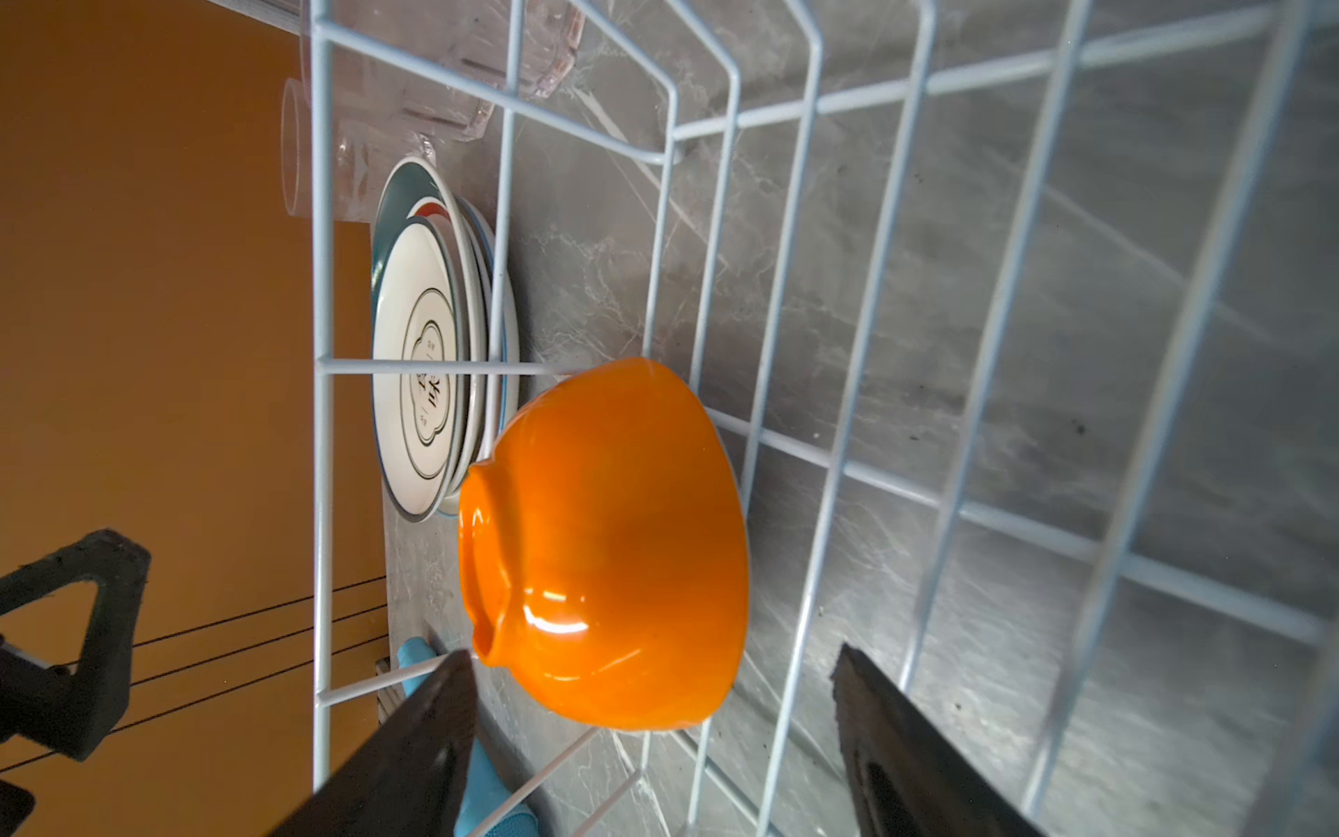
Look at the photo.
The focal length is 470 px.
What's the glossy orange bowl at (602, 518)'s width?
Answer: Roughly 8.0 centimeters
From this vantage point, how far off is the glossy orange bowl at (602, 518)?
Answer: Roughly 11.5 centimeters
